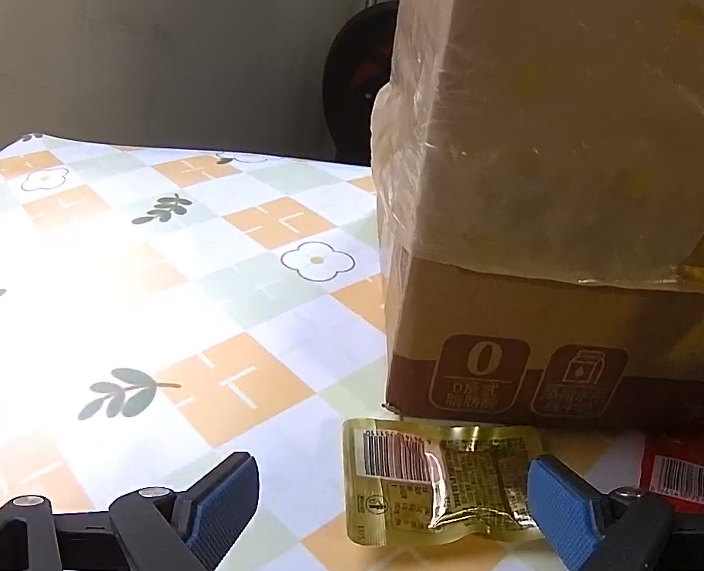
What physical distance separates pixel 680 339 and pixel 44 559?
22.9 cm

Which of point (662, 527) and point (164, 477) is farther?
point (164, 477)

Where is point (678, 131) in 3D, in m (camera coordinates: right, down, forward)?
(0.100, -0.050, 0.152)

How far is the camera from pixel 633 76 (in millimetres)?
143

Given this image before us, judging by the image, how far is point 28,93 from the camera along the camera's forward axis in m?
0.871

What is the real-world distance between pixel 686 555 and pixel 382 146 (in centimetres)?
23.8

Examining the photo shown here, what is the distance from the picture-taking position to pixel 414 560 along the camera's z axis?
0.630 ft

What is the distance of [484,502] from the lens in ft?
0.676

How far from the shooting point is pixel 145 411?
0.238 meters

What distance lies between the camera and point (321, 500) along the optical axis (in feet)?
0.692

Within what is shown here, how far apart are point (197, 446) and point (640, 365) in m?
0.190

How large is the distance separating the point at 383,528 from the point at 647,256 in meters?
0.136

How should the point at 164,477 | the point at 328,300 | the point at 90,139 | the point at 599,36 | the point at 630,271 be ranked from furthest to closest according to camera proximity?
the point at 90,139
the point at 328,300
the point at 164,477
the point at 630,271
the point at 599,36

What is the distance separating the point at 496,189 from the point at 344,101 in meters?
1.222

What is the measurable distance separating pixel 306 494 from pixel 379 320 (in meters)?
0.114

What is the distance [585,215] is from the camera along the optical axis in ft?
0.564

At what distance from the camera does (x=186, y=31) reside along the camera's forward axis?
3.535ft

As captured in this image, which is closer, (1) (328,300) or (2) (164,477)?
(2) (164,477)

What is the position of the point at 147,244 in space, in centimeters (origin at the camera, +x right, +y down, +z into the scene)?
(-13.0, -2.7, 34.4)

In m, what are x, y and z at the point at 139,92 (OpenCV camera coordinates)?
(-0.440, -0.397, 1.065)

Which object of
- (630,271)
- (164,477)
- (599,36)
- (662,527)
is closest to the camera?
(662,527)

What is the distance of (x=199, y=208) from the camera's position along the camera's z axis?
386 mm

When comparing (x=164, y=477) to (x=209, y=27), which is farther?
(x=209, y=27)
